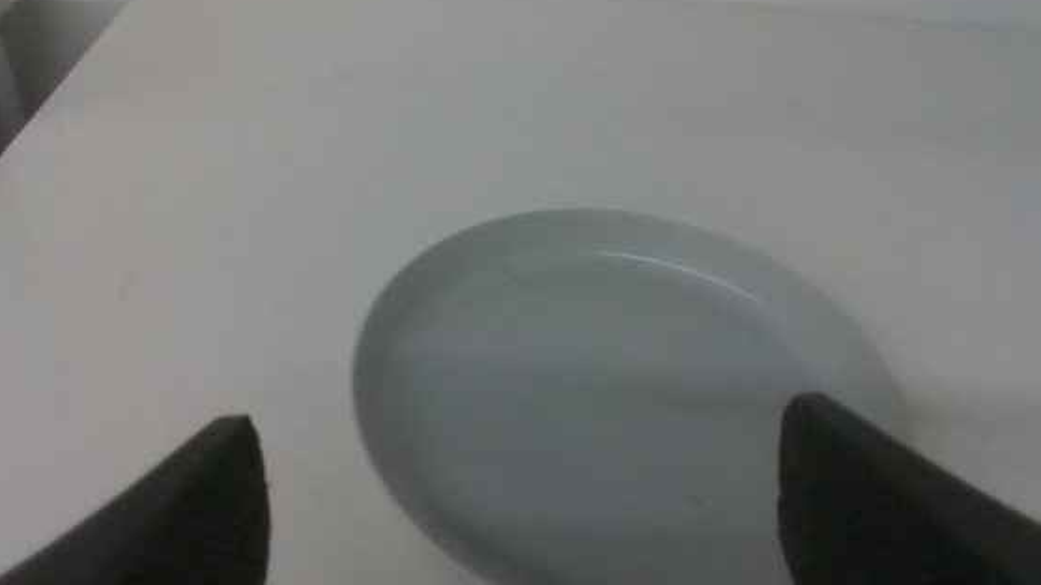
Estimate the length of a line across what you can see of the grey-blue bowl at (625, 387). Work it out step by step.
Physical size ≈ 18.2 cm
Opposite edges: (354, 397), (903, 397)
Size in the image = 903 - 354 = 549 px
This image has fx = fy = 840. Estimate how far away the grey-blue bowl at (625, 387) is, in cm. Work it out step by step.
Distance from the camera = focal length · physical size / size in the image = 840 · 18.2 / 549 = 27.8 cm
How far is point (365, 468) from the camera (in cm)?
26.3
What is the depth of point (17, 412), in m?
0.271
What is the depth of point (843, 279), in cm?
35.9
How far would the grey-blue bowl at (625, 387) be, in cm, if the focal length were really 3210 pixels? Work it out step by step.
Distance from the camera = focal length · physical size / size in the image = 3210 · 18.2 / 549 = 106.4 cm
